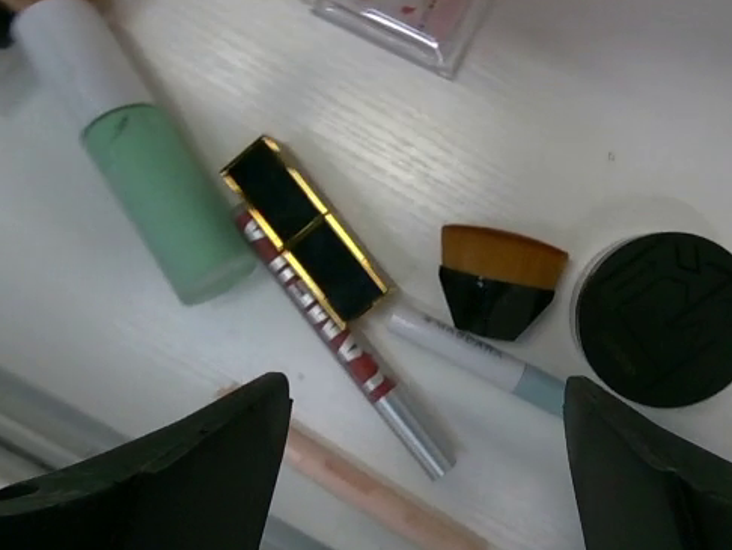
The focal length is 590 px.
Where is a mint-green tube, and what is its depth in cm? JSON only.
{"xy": [170, 198], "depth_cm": 21.2}
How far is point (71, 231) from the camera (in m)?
0.24
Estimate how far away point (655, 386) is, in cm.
20.6
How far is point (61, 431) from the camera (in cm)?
26.3
